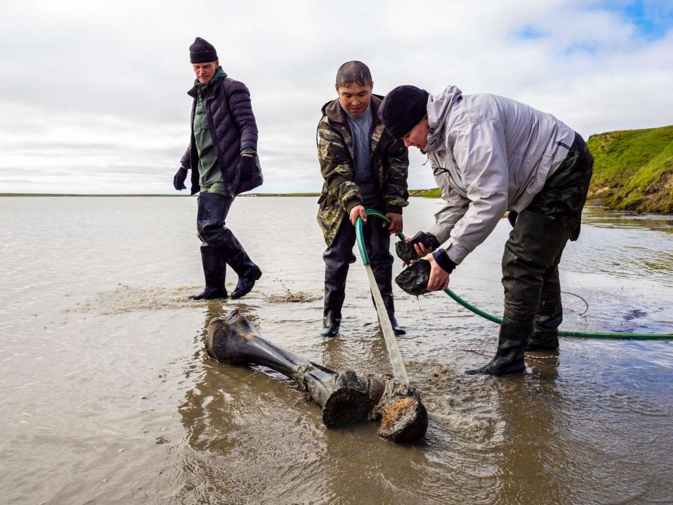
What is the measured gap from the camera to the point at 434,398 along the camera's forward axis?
9.83ft

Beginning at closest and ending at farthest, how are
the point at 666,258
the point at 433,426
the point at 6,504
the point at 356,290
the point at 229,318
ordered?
1. the point at 6,504
2. the point at 433,426
3. the point at 229,318
4. the point at 356,290
5. the point at 666,258

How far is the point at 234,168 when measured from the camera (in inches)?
222

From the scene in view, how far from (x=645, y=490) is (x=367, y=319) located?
10.4ft

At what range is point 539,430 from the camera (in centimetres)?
260

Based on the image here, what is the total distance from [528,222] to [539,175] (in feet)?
1.08

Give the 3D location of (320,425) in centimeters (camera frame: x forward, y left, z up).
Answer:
(267, 9, -95)

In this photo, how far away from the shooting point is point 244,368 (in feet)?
11.8

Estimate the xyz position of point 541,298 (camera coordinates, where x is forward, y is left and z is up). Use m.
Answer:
(4.02, -1.71, -0.38)

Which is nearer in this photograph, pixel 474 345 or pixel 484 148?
pixel 484 148

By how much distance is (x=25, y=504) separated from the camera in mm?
2000

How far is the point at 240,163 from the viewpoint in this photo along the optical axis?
542cm

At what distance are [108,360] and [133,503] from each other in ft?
6.50

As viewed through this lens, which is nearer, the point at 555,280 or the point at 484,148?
the point at 484,148

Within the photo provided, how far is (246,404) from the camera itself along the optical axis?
9.67 feet

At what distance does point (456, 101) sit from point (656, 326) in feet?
10.6

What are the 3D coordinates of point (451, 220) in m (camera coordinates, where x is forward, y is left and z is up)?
(3.83, -0.91, 0.25)

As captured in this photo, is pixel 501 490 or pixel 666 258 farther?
pixel 666 258

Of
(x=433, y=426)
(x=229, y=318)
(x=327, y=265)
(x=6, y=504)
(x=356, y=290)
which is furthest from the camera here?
(x=356, y=290)

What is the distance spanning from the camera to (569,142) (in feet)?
10.6

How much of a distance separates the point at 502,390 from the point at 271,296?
3.71 m

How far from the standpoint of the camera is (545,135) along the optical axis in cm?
321

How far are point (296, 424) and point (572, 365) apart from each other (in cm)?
222
